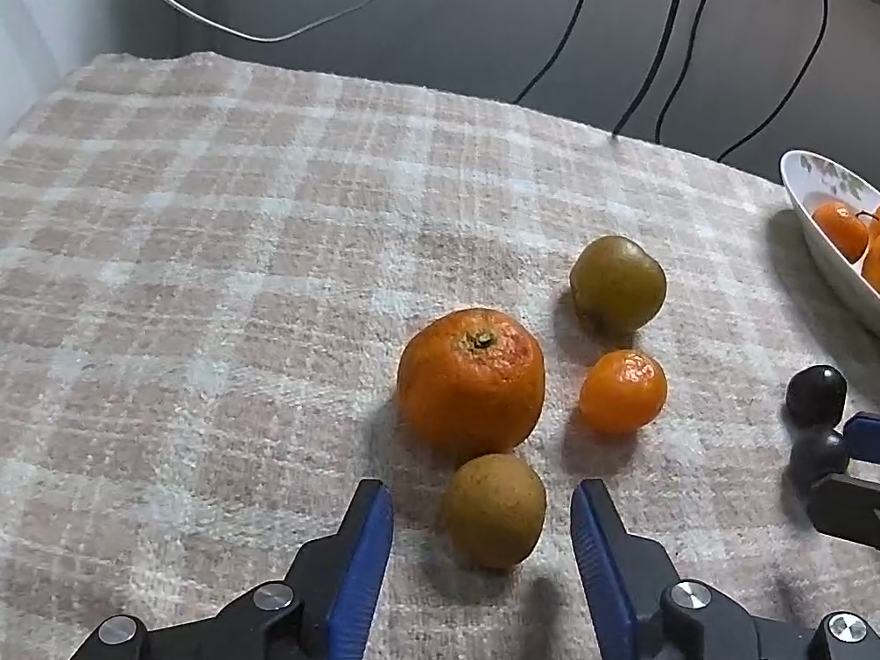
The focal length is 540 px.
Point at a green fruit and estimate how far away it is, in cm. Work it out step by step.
Location: (616, 282)
Opposite edges: (580, 254), (652, 317)
Size in pixels = √((652 - 580)² + (317 - 254)²) = 96 px
Physical size ≈ 3.2 cm
Depth = focal length × physical size / size in pixels = 540 × 3.2 / 96 = 18.0 cm
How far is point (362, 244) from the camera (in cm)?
18.0
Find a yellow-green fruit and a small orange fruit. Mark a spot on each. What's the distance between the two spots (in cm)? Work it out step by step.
Yellow-green fruit: pixel (495, 499), depth ≈ 11.5 cm
Small orange fruit: pixel (626, 388), depth ≈ 14.6 cm
Difference in the image plane ≈ 4.3 cm
Depth difference = 14.6 - 11.5 = 3.1 cm
Distance = √(difference in the image plane² + depth difference²) = √(4.3² + 3.1²) = 5.3 cm
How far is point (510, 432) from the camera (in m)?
0.13
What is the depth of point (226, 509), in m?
0.11
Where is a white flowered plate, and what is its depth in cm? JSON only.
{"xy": [811, 179], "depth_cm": 28.6}
